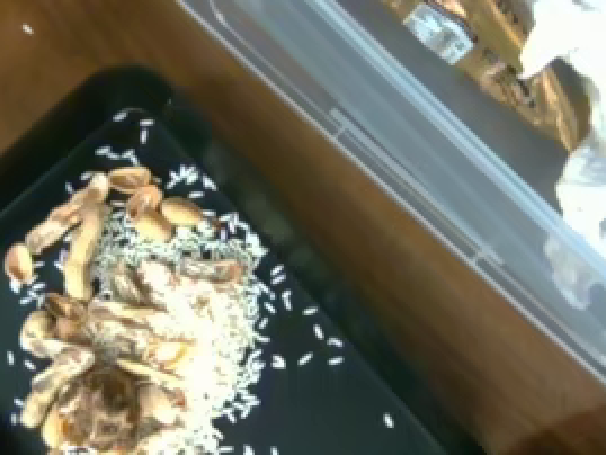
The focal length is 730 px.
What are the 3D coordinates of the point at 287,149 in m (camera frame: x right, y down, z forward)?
(-0.009, -0.037, 0.360)

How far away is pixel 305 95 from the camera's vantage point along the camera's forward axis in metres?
0.361

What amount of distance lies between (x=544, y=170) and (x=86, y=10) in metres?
0.228

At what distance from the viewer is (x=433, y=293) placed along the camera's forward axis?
364 mm

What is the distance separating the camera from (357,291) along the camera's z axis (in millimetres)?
349

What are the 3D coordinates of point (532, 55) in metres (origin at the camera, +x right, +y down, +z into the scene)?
(0.091, -0.070, 0.333)

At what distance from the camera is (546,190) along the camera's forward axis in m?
0.370

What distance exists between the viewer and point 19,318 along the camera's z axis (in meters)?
0.331

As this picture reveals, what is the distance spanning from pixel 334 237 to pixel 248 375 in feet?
0.252

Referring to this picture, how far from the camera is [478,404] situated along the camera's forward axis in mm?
363

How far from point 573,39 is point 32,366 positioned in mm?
274

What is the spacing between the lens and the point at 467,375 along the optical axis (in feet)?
1.191

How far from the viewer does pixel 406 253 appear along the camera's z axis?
36.4cm

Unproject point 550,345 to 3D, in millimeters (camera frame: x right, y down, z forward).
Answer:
(113, 56, 371)

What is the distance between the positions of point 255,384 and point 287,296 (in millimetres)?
44

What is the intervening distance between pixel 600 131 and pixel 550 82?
1.15 inches

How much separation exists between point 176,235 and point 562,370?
191mm

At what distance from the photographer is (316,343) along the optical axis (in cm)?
35.2
